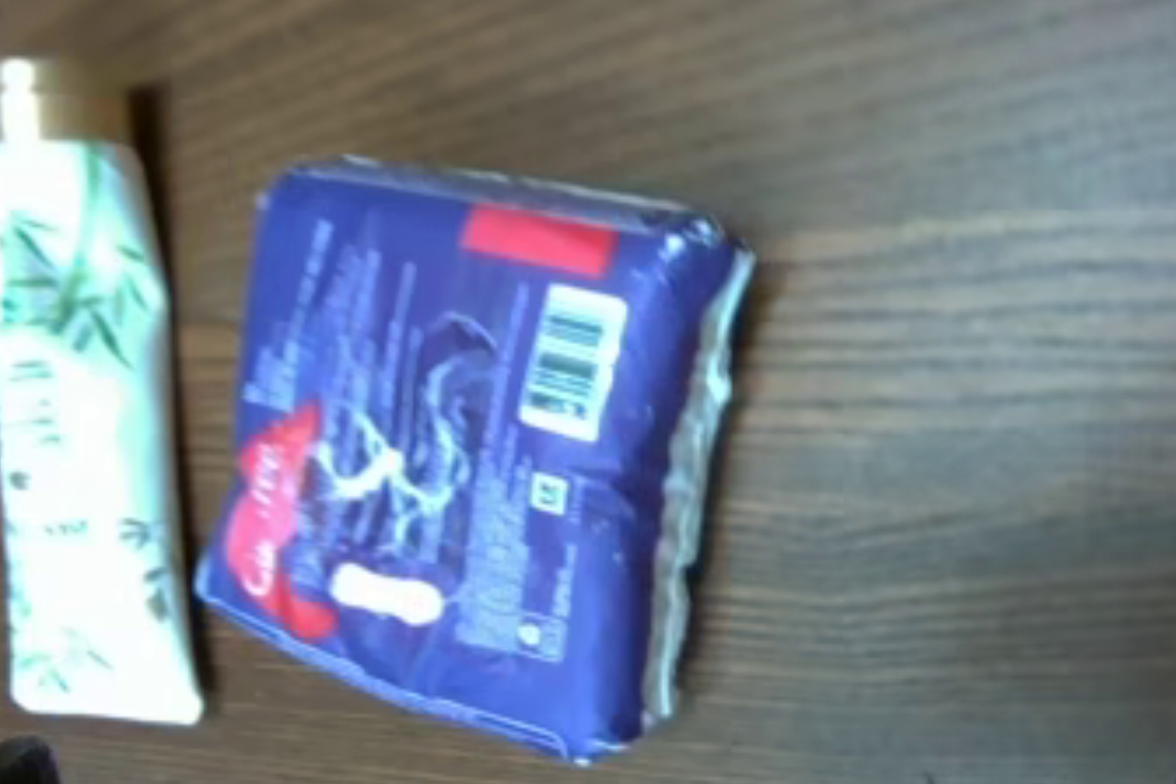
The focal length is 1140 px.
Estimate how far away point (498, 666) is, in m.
0.269
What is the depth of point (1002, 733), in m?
0.277
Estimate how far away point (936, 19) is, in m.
0.285
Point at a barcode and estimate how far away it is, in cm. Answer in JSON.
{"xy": [586, 316], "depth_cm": 26.0}
